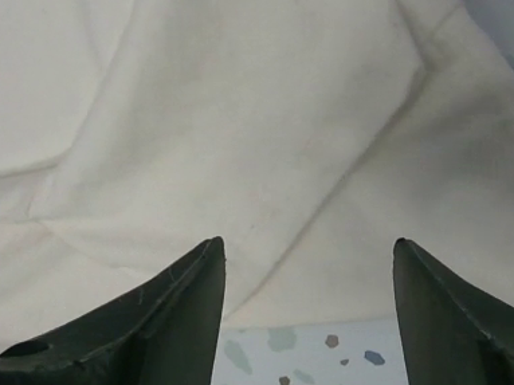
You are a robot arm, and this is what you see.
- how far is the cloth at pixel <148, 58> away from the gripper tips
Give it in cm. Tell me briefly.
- Around 11.6 cm, I'd say.
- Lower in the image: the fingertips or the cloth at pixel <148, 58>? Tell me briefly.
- The fingertips are lower in the image.
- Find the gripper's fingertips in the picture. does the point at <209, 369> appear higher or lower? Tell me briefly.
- The point at <209, 369> is lower in the picture.
